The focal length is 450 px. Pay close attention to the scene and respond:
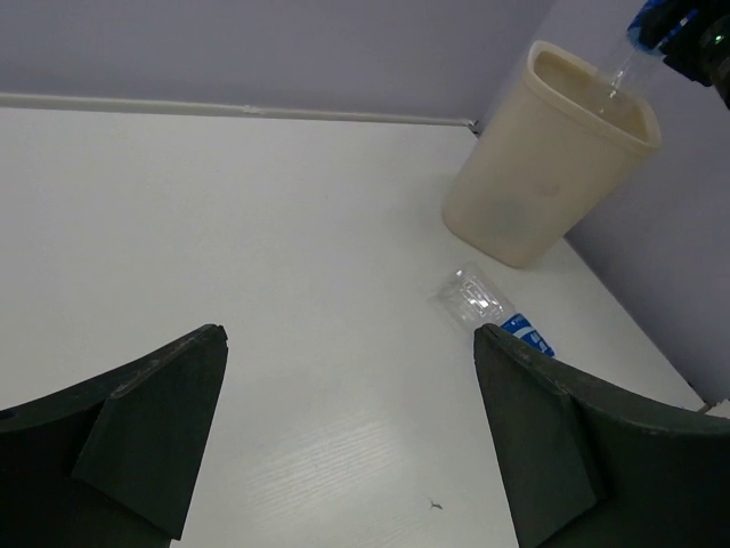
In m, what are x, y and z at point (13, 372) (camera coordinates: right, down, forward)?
(-0.299, 0.078, 0.372)

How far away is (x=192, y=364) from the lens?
4.72 inches

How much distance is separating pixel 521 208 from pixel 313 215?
29.8cm

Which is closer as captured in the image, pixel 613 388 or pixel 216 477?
pixel 613 388

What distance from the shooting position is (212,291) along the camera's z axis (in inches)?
19.30

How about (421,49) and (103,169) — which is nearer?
(103,169)

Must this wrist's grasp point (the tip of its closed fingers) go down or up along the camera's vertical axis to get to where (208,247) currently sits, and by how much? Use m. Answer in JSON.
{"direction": "up", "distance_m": 0.056}

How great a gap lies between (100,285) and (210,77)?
0.413 metres

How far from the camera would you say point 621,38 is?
76.1cm

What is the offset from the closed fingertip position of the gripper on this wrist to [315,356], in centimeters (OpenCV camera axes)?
(-5.2, 6.7, 33.7)

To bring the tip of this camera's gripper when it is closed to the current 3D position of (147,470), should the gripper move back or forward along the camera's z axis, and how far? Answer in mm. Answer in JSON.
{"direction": "back", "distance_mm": 53}

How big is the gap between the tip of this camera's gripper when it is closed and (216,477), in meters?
0.303

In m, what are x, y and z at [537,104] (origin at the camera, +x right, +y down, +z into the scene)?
(0.209, -0.217, 0.546)

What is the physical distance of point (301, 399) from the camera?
45.1 cm

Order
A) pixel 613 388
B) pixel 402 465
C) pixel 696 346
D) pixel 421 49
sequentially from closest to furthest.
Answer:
pixel 613 388
pixel 402 465
pixel 696 346
pixel 421 49

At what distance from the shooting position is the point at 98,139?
56.8 cm

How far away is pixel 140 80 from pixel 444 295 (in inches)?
21.61

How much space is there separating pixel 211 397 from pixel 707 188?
32.29 inches

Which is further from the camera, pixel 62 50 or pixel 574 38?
pixel 574 38

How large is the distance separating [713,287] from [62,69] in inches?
40.12

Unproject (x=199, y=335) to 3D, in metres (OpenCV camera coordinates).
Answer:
(-0.049, 0.016, 0.129)

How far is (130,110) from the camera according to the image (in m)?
0.661

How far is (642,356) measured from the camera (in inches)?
27.68

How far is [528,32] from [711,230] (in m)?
0.516

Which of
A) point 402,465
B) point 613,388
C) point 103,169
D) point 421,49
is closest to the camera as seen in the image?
point 613,388

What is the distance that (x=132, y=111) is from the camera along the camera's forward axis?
26.15 inches

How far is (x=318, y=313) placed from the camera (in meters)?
0.524
